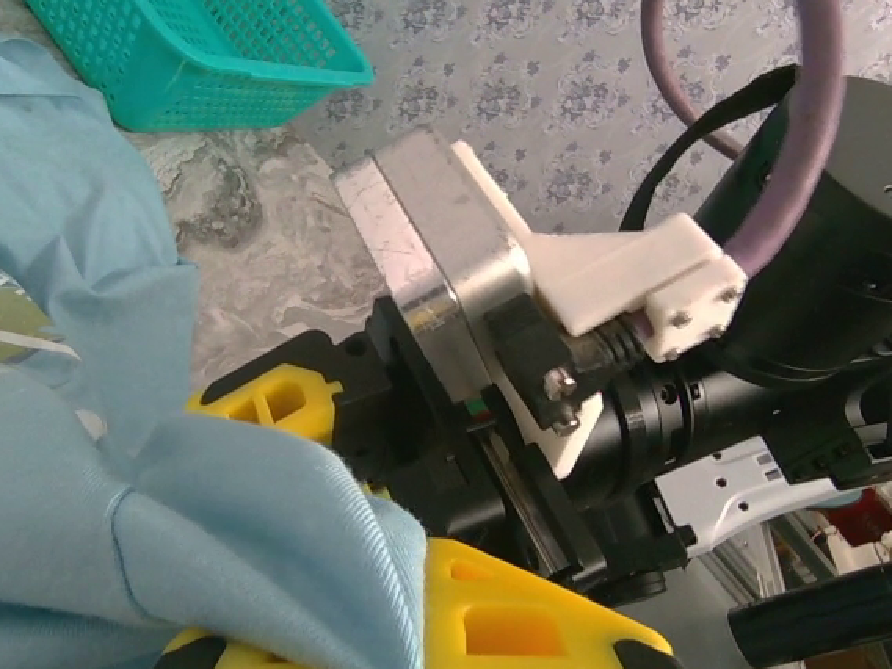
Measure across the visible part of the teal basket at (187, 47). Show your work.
Physical size ≈ 25.4 cm
Edges: (63, 50), (359, 50)
Apparent size = 359 - 63 = 296 px
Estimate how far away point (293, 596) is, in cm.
6.6
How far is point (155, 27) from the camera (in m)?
0.368
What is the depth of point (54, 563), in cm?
7.1
